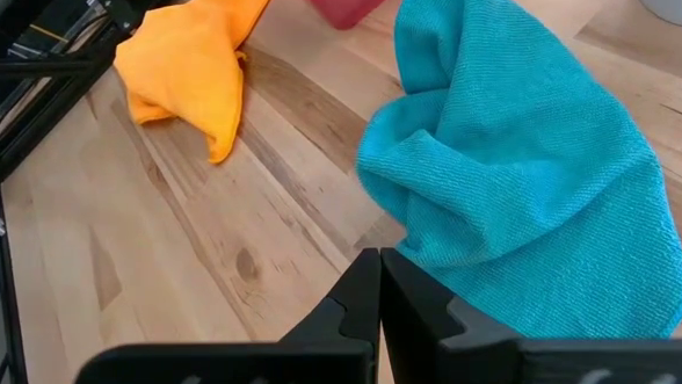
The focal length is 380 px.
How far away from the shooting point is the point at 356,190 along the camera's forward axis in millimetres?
288

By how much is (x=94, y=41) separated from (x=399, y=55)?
0.535m

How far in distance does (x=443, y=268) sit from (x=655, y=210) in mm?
114

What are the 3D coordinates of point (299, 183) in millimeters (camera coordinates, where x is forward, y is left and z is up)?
(316, 34, 7)

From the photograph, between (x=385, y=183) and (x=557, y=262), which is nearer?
(x=557, y=262)

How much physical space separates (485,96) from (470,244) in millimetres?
89

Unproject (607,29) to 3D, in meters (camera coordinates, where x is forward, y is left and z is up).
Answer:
(0.252, -0.180, 0.110)

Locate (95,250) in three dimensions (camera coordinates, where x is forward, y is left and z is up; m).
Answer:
(0.401, 0.262, -0.062)

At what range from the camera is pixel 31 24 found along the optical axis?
77.8 centimetres

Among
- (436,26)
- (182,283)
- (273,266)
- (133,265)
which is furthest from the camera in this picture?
(133,265)

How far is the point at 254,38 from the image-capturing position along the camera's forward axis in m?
0.430

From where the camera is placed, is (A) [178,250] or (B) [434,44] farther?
(A) [178,250]

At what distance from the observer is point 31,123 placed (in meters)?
0.562

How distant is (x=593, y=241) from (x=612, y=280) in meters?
0.022

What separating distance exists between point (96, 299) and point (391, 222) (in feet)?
1.005

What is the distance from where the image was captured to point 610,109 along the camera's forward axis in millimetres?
214

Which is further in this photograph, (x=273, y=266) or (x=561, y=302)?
(x=273, y=266)

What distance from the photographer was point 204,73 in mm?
396

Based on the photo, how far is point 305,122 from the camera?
341mm

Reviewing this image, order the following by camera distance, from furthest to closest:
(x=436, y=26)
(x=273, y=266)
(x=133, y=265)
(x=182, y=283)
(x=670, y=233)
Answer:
(x=133, y=265), (x=182, y=283), (x=273, y=266), (x=436, y=26), (x=670, y=233)

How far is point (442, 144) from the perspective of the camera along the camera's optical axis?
0.237m

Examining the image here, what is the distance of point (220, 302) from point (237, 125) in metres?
0.170

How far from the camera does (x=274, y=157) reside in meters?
0.341
